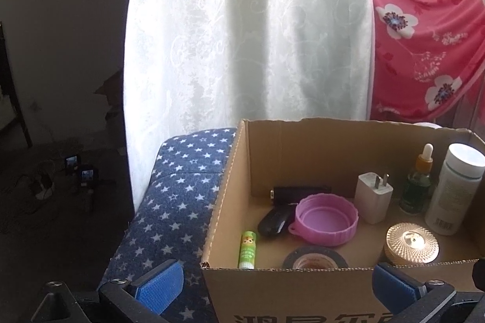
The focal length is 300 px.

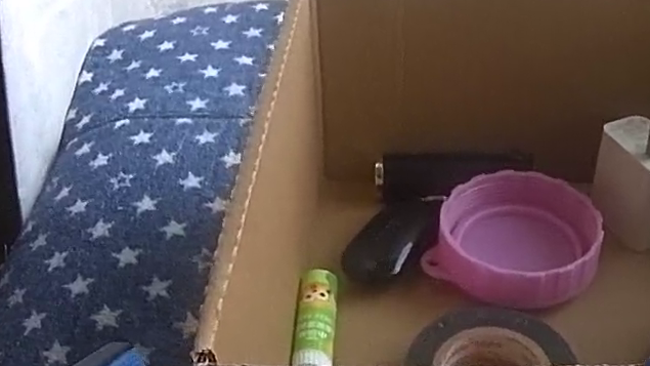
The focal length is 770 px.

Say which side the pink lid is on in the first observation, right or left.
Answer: right
